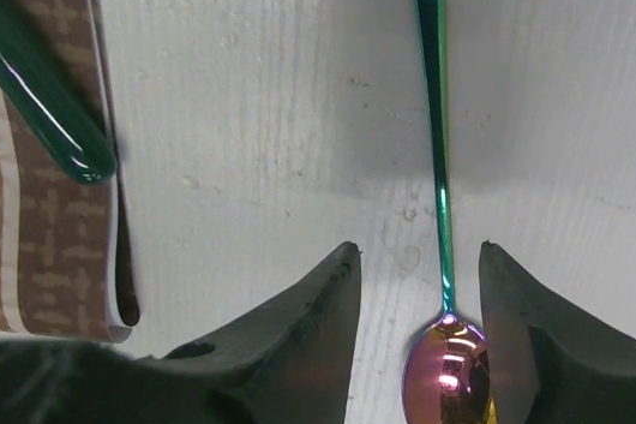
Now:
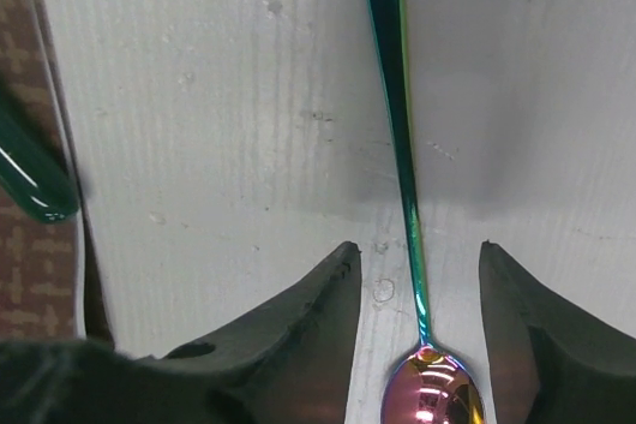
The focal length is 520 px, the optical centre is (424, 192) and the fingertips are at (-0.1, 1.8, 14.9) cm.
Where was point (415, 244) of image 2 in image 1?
[443, 212]
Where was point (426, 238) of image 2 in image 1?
[454, 205]
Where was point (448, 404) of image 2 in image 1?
[470, 370]
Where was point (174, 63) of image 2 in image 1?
[218, 25]
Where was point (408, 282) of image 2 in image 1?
[434, 251]
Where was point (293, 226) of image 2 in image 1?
[324, 191]
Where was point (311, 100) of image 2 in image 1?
[349, 65]
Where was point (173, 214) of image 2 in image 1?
[206, 178]
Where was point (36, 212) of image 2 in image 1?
[75, 173]
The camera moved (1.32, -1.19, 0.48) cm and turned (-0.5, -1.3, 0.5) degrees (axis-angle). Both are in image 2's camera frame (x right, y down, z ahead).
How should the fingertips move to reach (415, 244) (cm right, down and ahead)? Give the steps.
Same point in image 1: (443, 212)
Lens distortion: small
Without the rotation = (443, 212) rotated by (0.5, 1.3, -0.5) degrees = (455, 207)
Parallax in x = 455 - 415 = 40 px
Pixels from centre = 455 - 424 = 31 px
Depth = (focal length · move right - pixels from centre · move ahead) / parallax = (520 · 1.32 - 31 · 0.48) / 40 = (686.4 - 14.88) / 40 = 671.52 / 40 = 16.8 cm
Right of the camera = (x - centre x) · depth / focal length = (415 - 424) · 16.8 / 520 = -0.3 cm
Down from the camera = (y - centre y) · depth / focal length = (244 - 192) · 16.8 / 520 = 1.7 cm
Offset = (right, down, depth) - fingertips = (-0.3, 1.7, 16.8) - (-0.1, 1.8, 14.9) = (-0.2, -0.1, 1.9) cm
Between the fingers? maybe
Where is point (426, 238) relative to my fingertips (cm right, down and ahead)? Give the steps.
Same point in image 1: (454, 205)
Lens distortion: small
Without the rotation = (454, 205) rotated by (0.5, 1.3, -0.5) degrees = (466, 200)
Parallax in x = 466 - 426 = 40 px
Pixels from centre = 466 - 424 = 42 px
Depth = (focal length · move right - pixels from centre · move ahead) / parallax = (520 · 1.32 - 42 · 0.48) / 40 = (686.4 - 20.16) / 40 = 666.24 / 40 = 16.7 cm
Right of the camera = (x - centre x) · depth / focal length = (426 - 424) · 16.7 / 520 = 0.1 cm
Down from the camera = (y - centre y) · depth / focal length = (238 - 192) · 16.7 / 520 = 1.5 cm
Offset = (right, down, depth) - fingertips = (0.1, 1.5, 16.7) - (-0.1, 1.8, 14.9) = (0.2, -0.3, 1.8) cm
Between the fingers? maybe
